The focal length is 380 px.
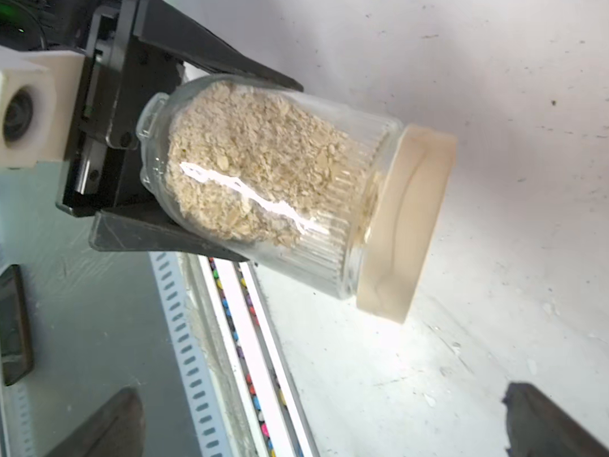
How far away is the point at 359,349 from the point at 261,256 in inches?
6.87

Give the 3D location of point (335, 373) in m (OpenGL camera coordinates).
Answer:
(0.027, -0.109, -0.324)

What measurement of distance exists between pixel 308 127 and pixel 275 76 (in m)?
0.048

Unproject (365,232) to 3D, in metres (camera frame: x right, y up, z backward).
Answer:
(0.022, -0.001, -0.134)

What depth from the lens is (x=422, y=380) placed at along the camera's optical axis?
11.20 inches

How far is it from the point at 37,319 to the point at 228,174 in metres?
0.573

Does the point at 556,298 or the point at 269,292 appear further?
the point at 269,292

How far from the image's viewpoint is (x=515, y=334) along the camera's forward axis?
250 mm

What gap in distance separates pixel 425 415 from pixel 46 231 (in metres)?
0.564

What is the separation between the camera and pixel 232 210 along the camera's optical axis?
16.5 cm

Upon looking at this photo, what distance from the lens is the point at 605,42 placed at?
8.52 inches

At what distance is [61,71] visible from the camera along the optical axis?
0.172 metres

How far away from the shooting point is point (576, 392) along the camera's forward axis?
0.766 feet

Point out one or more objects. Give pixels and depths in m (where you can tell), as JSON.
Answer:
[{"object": "small clear jar", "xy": [271, 171]}, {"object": "flat beige lid", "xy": [407, 222], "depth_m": 0.128}]

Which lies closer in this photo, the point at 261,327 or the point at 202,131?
the point at 202,131

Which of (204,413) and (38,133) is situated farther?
(204,413)

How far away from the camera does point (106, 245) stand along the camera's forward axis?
0.200 meters

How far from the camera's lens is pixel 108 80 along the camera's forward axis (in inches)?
7.34
